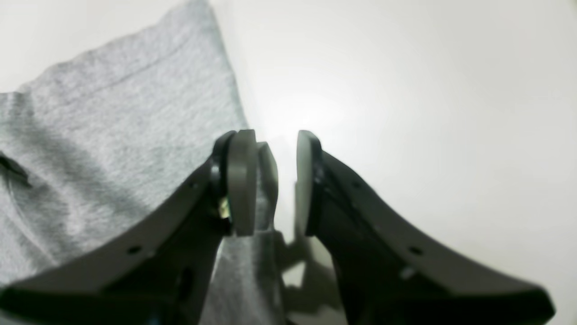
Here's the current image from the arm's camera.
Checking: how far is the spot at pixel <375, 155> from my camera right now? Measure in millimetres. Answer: 122
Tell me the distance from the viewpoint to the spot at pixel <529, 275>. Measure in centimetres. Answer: 10.9
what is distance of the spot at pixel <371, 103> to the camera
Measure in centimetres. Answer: 12.3
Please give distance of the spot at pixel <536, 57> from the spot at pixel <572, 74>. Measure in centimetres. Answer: 1.7
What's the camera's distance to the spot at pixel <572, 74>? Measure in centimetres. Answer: 11.0
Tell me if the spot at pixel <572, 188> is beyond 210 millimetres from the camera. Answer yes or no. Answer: no
